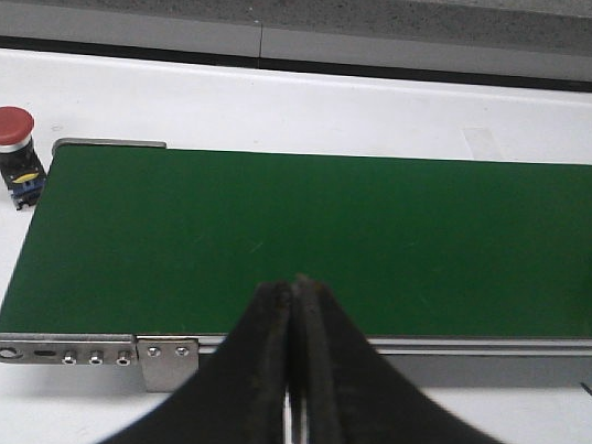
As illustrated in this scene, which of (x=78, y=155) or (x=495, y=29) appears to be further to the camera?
(x=495, y=29)

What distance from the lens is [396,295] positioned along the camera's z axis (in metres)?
0.336

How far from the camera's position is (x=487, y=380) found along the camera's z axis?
1.258 ft

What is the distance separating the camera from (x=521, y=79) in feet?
1.986

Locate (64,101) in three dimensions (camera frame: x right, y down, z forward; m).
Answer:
(-0.221, -0.115, 0.512)

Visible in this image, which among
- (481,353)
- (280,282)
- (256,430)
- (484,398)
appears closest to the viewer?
(256,430)

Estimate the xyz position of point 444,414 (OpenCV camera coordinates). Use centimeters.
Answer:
(1.9, 2.4, 7.0)

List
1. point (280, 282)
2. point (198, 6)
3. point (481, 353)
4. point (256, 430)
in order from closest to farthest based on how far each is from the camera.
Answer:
1. point (256, 430)
2. point (280, 282)
3. point (481, 353)
4. point (198, 6)

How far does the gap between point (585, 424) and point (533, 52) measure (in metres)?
0.378

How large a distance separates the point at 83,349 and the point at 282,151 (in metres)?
0.267

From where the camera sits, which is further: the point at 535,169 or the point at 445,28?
the point at 445,28

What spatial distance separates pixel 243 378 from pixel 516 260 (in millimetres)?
323

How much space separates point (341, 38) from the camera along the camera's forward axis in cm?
55.5

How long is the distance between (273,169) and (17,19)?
342 millimetres

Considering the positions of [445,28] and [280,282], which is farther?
[445,28]

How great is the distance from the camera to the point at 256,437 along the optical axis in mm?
63

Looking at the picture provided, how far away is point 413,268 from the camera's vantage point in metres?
0.351

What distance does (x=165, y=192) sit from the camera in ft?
1.213

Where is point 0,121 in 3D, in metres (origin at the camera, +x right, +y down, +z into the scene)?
(-0.212, -0.072, 0.385)

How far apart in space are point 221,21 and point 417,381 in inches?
15.07

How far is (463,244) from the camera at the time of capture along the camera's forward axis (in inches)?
14.46

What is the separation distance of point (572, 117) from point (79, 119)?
506 mm

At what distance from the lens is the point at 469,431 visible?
0.066 m
